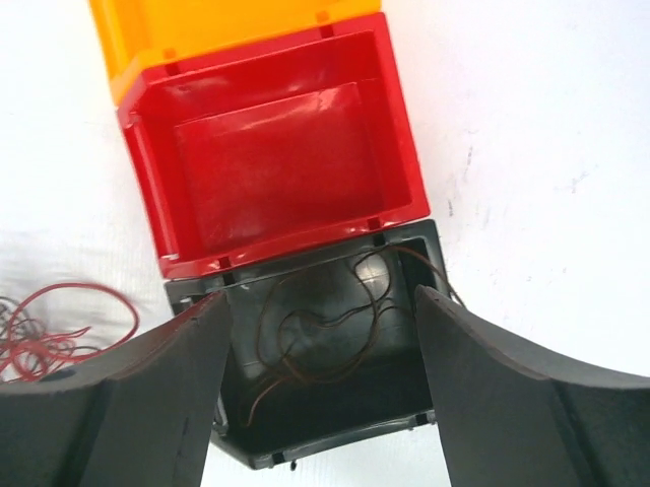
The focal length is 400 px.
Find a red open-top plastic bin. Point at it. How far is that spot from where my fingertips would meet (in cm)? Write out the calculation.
Where the fingertips would meet: at (322, 295), depth ≈ 14.9 cm
Red open-top plastic bin: at (271, 147), depth ≈ 29.7 cm
Ahead = object depth - fingertip depth = 29.7 - 14.9 = 14.8 cm
Right of the fingertips ≈ -4.0 cm
Down from the fingertips ≈ -9.4 cm
Total distance = √(ahead² + right² + down²) = √(14.8² + (-4.0)² + (-9.4)²) = 18.0 cm
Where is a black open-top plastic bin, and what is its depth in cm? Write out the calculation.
Position in the image: (303, 420)
Edges: (300, 253), (345, 444)
Span in pixels = √((345 - 300)² + (444 - 253)²) = 196 px
Actual span ≈ 11.6 cm
Depth = focal length · actual span / span in pixels = 400 · 11.6 / 196 = 23.7 cm
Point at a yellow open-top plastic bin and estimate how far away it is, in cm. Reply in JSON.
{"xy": [145, 35], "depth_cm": 28.5}
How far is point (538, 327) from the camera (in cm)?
31.8
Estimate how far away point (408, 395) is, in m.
0.256
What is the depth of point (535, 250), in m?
0.314
